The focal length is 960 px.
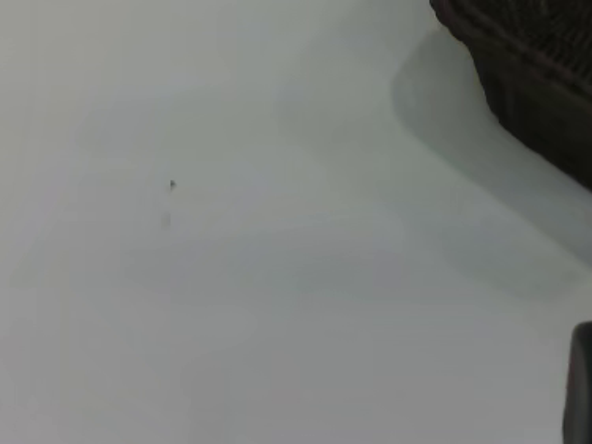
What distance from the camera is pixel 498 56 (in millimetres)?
431

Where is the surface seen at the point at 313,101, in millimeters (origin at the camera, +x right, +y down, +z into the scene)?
(9, -67, 536)

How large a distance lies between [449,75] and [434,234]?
0.338ft

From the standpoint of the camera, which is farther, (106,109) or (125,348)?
(106,109)

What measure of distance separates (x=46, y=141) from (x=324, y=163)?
0.146 m

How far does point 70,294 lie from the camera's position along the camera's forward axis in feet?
1.591

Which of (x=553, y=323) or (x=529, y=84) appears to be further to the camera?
(x=553, y=323)

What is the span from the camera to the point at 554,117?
45.6cm

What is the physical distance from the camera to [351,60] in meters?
0.548

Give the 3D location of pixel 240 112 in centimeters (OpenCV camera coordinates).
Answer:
(-3.0, -6.0, 53.2)

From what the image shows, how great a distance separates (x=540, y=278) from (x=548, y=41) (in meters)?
0.143

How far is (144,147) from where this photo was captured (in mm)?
523

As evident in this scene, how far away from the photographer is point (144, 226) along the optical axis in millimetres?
501

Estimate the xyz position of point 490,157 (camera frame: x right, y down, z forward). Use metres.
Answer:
(0.105, -0.035, 0.518)

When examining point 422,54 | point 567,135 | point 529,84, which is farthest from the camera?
point 422,54

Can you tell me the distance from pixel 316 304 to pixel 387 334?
0.038 metres

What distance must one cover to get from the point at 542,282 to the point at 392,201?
0.288ft

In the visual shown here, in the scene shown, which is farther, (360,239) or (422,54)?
(422,54)

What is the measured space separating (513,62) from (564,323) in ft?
0.445

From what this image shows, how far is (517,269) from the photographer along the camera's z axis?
0.487 meters

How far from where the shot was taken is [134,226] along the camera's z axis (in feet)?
1.644

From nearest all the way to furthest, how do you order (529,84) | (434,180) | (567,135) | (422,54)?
1. (529,84)
2. (567,135)
3. (434,180)
4. (422,54)

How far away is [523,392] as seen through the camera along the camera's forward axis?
0.458 metres
